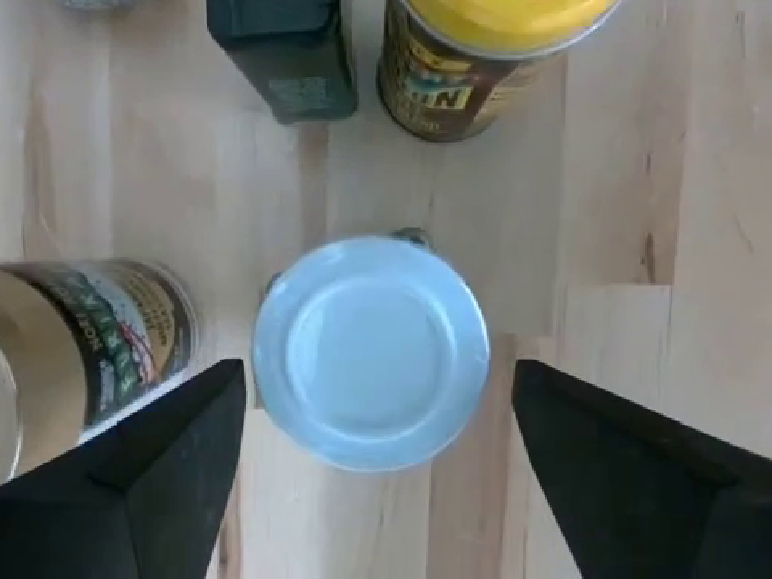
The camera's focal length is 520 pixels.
As viewed by the camera, the yellow-lidded jar at (492, 41) sits, relative to the gripper fingers, on the right.
To get to the spot where the white-capped bottle at (370, 353) is, the yellow-lidded jar at (492, 41) should go, by the camera's axes, 2.2 cm left, 5.7 cm down and 0.0 cm back.
Direction to move the gripper sideways, toward the dark box at (283, 50): left.
